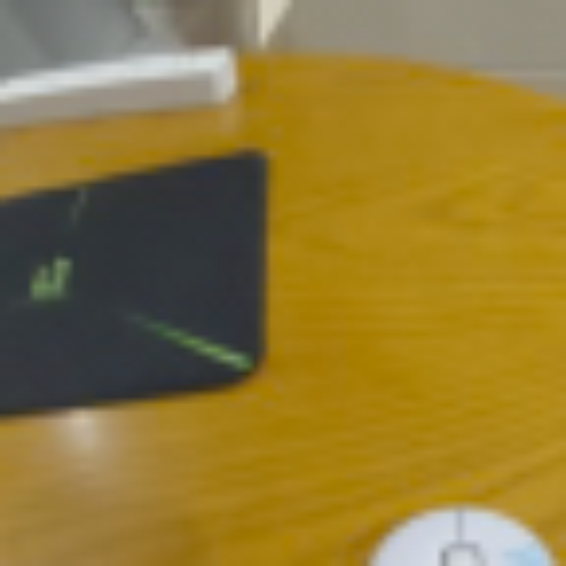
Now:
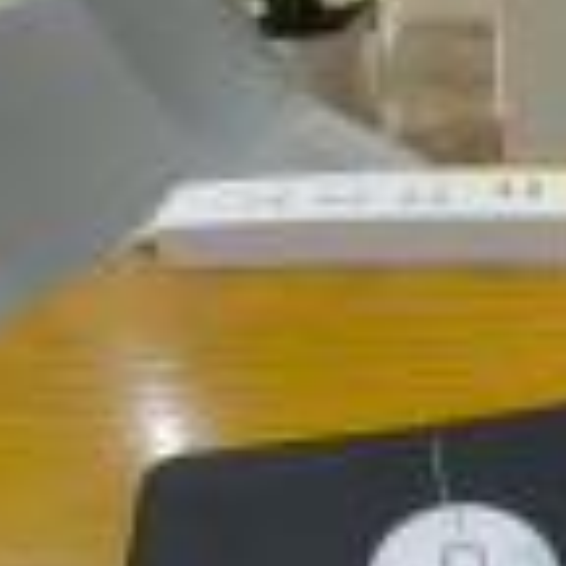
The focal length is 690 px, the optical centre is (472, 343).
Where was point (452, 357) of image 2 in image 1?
[118, 156]
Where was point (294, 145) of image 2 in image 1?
hidden
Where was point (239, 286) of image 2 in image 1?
[27, 137]
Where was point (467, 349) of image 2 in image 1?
[128, 151]
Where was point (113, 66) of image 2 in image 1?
[5, 22]
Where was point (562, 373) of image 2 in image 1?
[171, 158]
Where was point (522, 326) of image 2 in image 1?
[164, 138]
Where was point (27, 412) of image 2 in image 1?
out of view
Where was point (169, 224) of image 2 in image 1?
out of view
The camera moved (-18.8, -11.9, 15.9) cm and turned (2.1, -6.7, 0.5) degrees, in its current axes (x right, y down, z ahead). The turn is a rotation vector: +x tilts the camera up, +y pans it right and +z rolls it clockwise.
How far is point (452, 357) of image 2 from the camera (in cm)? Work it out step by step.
Same point in image 1: (118, 156)
Lens distortion: too large to triangulate
Depth by eye ≈ 29.5 cm
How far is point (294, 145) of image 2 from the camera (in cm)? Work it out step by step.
Same point in image 1: hidden, so can't triangulate
Depth by eye ≈ 79.9 cm
